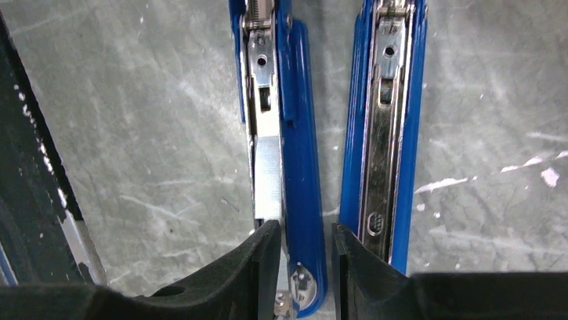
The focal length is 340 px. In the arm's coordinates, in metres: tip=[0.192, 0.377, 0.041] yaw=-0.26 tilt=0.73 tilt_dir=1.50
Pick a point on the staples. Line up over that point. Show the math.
Staples: pixel (267, 180)
Going straight down, the gripper lands at: (315, 216)
Error right in the picture ≈ -0.017 m
Error up in the picture ≈ 0.020 m
Picture right, in the arm's axes = (cos(yaw), sin(yaw)) = (cos(-0.26), sin(-0.26)) = (0.966, -0.257)
Picture up, in the arm's axes = (-sin(yaw), cos(yaw)) = (0.257, 0.966)
Move = error right × picture right + error up × picture up = -0.017 × (0.966, -0.257) + 0.020 × (0.257, 0.966) = (-0.011, 0.024) m
Goal = tip + move = (0.192, 0.377) + (-0.011, 0.024) = (0.181, 0.401) m
Length of the move = √((-0.011)² + 0.024²) = 0.026 m
Lined up before moving (within 0.02 m)? 0.026 ≥ 0.02, so no
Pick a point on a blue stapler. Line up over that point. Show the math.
Blue stapler: pixel (302, 157)
Going straight down, the gripper lands at: (315, 216)
Error right in the picture ≈ -0.006 m
Error up in the picture ≈ 0.030 m
Picture right, in the arm's axes = (cos(yaw), sin(yaw)) = (cos(-0.26), sin(-0.26)) = (0.966, -0.257)
Picture up, in the arm's axes = (-sin(yaw), cos(yaw)) = (0.257, 0.966)
Move = error right × picture right + error up × picture up = -0.006 × (0.966, -0.257) + 0.030 × (0.257, 0.966) = (0.002, 0.031) m
Goal = tip + move = (0.192, 0.377) + (0.002, 0.031) = (0.194, 0.408) m
Length of the move = √(0.002² + 0.031²) = 0.031 m
Lined up before moving (within 0.02 m)? 0.031 ≥ 0.02, so no
